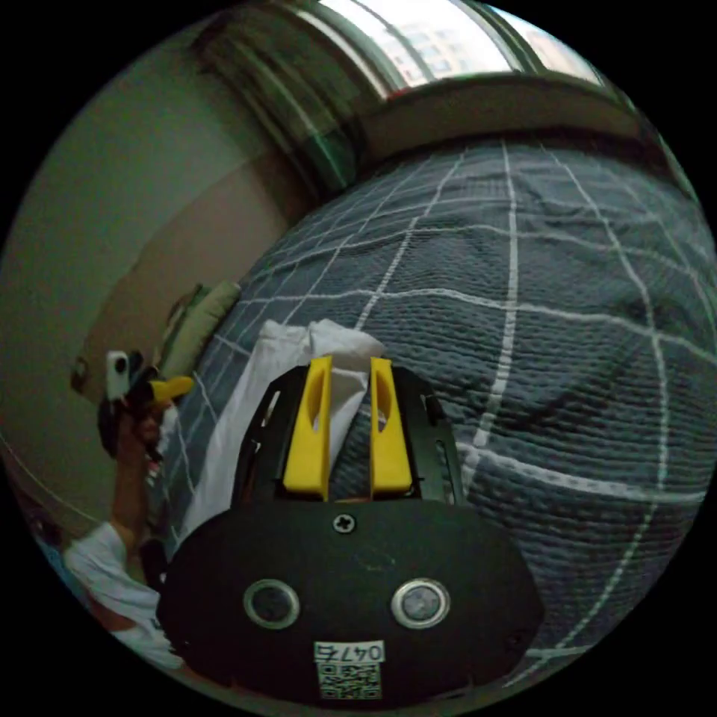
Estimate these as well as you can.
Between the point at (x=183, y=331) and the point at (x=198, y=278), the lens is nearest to the point at (x=183, y=331).
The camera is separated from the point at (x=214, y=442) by 0.375 m.
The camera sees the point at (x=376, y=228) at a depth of 0.535 m.
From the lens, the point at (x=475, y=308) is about 0.251 m away.
